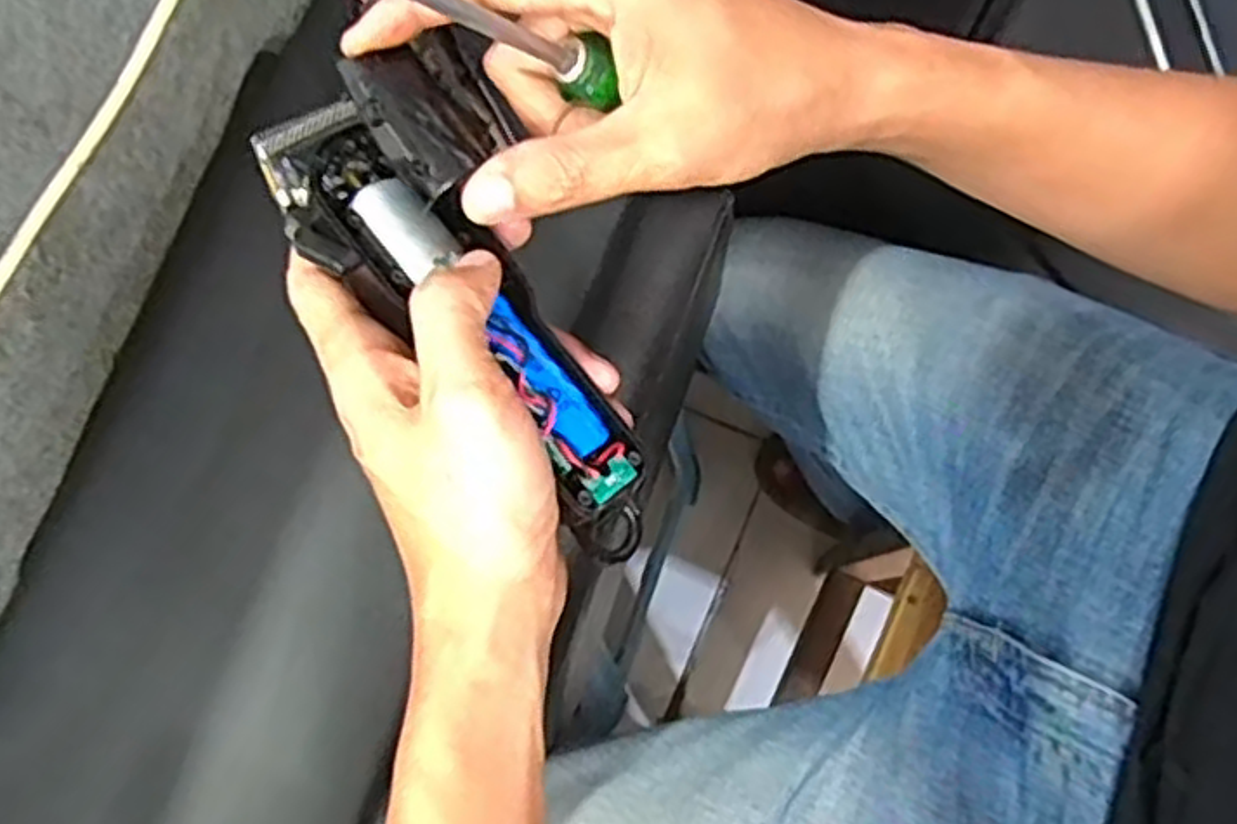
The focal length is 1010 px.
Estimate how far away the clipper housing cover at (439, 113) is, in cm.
32.5
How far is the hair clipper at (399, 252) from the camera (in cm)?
33.1
